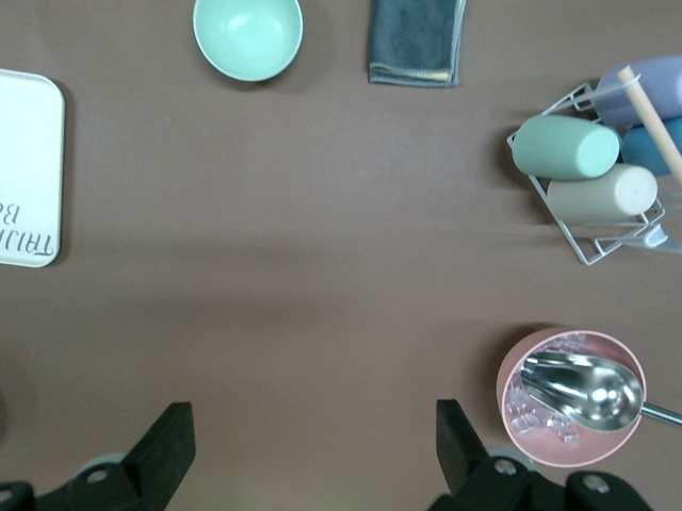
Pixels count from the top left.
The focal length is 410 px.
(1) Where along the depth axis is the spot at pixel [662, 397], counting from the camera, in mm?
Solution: Approx. 655 mm.
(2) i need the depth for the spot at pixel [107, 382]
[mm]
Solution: Approx. 630 mm.
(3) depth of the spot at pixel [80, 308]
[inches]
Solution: Approx. 24 in.
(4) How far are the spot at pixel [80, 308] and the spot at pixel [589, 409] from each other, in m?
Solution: Approx. 0.74 m.
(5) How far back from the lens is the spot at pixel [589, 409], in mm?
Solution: Approx. 559 mm.
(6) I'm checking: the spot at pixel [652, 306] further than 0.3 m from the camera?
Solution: Yes.
